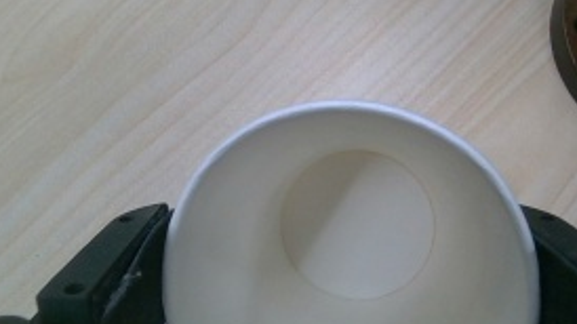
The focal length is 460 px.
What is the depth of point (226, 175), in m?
0.10
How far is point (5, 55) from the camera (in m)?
0.19
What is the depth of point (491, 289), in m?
0.09
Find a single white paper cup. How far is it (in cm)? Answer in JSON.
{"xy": [352, 287], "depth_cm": 12.8}
